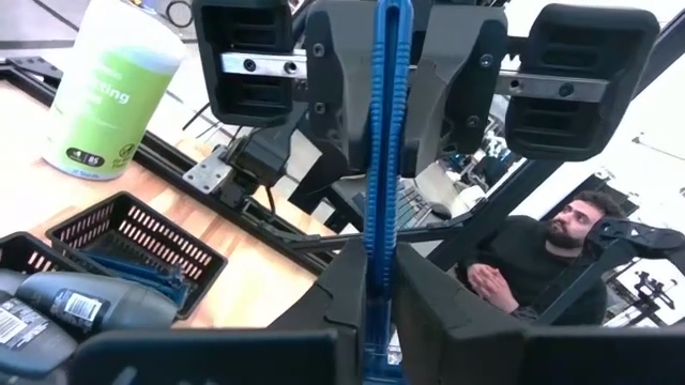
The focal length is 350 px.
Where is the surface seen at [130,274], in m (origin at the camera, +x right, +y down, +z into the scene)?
(-0.239, 0.088, 0.382)

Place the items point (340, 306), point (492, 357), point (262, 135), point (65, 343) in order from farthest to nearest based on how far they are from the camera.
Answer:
point (262, 135), point (65, 343), point (340, 306), point (492, 357)

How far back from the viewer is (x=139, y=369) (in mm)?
36

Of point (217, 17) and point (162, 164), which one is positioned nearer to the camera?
point (217, 17)

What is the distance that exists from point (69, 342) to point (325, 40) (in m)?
0.297

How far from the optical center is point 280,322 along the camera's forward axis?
0.060 m

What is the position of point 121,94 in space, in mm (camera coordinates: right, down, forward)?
(-265, -119, 406)

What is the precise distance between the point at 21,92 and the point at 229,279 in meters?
0.422

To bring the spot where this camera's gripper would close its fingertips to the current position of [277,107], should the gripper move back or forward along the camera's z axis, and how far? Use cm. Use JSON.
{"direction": "forward", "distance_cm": 6.7}

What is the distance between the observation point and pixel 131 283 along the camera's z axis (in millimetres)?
307

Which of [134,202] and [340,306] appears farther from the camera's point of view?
[134,202]

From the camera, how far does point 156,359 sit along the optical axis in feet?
0.118

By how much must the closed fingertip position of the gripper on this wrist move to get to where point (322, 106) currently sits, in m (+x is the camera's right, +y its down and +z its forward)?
(-0.021, -0.061, 0.054)

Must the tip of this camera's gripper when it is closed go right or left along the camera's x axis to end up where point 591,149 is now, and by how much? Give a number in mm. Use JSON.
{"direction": "right", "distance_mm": 101}

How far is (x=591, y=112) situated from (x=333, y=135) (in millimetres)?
116

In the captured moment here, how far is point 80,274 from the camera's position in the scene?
0.293 m

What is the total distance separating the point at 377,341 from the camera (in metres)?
0.100

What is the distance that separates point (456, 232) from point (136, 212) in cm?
47.4

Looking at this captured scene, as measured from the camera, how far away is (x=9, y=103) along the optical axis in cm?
48.8

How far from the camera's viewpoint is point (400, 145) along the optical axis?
0.333 feet

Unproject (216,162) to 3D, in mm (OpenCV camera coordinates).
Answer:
(-228, -59, 612)

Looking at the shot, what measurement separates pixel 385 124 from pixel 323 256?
1.931 feet

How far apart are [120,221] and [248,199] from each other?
222mm

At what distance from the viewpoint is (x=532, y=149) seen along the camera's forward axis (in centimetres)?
16.0

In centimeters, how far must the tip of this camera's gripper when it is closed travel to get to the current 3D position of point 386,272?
1.2

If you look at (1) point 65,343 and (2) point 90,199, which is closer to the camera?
(1) point 65,343

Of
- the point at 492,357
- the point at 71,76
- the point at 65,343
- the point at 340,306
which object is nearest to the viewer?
the point at 492,357
